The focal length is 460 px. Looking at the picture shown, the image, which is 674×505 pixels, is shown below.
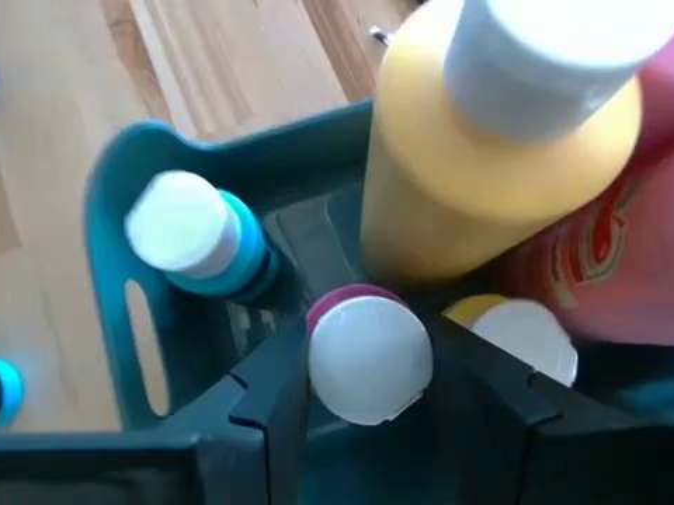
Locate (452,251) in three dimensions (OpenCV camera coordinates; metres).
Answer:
(0.028, 0.000, 0.112)

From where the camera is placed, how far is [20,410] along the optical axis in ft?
0.691

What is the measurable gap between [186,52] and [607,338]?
236 mm

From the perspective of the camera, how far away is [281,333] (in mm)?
92

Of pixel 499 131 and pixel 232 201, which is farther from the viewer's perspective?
pixel 232 201

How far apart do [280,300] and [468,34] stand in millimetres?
161

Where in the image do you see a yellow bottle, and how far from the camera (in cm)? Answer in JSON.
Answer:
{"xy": [487, 155], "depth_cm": 7.9}

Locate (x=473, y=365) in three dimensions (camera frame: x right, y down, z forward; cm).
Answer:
(2.3, 1.9, 7.8)

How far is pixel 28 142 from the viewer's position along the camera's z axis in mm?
236

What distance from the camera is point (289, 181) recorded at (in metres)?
0.213

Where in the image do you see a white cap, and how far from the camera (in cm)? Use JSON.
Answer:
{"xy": [371, 357], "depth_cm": 9.4}

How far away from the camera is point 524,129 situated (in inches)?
2.87

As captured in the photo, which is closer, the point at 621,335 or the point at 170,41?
the point at 621,335

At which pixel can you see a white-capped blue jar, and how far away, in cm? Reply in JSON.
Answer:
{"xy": [187, 230], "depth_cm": 12.0}

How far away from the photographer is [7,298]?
22.1 cm

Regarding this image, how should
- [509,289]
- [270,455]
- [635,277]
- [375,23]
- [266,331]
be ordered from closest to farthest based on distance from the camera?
1. [270,455]
2. [635,277]
3. [509,289]
4. [266,331]
5. [375,23]

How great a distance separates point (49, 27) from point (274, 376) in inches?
10.72

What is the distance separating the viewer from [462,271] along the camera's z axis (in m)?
0.140

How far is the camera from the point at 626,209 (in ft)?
0.352

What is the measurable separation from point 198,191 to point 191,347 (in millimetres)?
81
